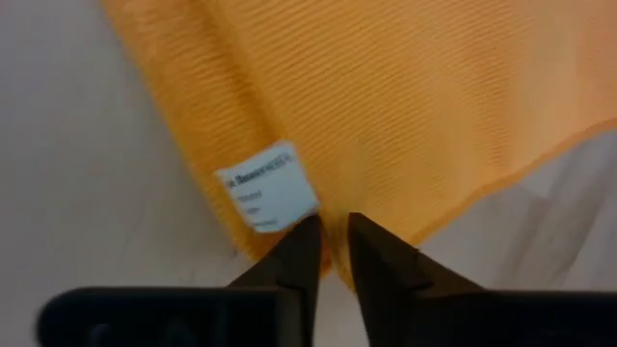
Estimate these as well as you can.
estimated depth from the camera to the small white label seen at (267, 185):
10cm
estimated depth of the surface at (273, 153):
9cm
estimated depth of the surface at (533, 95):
13cm
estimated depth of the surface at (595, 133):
16cm
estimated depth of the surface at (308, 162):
10cm
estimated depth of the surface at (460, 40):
12cm
